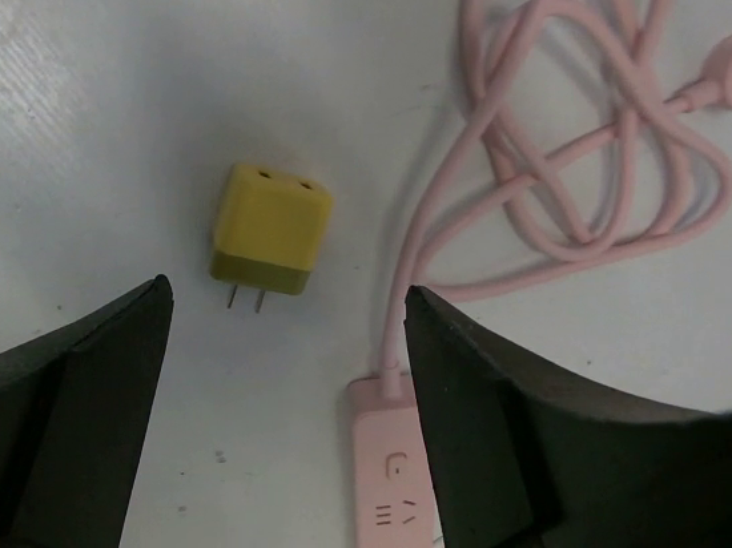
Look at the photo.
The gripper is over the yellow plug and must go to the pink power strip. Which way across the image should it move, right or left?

right

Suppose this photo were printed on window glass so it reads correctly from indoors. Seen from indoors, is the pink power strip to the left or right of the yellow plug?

right

